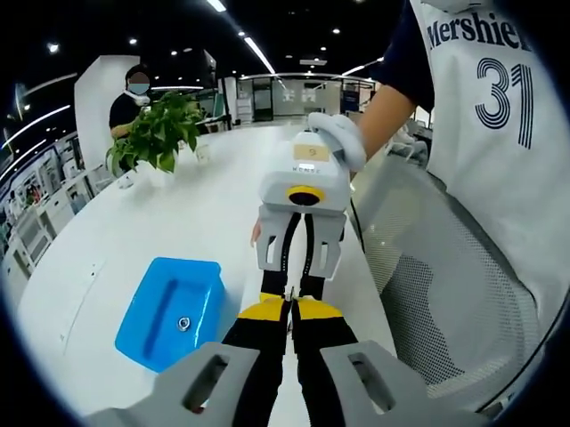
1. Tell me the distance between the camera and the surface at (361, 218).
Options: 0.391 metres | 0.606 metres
0.391 metres
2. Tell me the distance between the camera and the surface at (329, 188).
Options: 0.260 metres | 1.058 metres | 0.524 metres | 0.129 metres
0.129 metres
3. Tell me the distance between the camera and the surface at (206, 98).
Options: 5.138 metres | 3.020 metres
5.138 metres
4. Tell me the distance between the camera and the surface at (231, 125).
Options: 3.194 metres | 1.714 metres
1.714 metres
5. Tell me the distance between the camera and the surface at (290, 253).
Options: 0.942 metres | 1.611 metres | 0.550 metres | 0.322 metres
0.322 metres
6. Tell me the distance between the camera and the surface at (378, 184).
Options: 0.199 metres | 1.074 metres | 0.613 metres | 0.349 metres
0.349 metres
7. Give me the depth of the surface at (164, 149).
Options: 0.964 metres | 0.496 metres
0.496 metres
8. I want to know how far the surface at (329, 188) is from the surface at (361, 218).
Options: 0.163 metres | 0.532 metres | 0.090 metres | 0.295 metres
0.295 metres
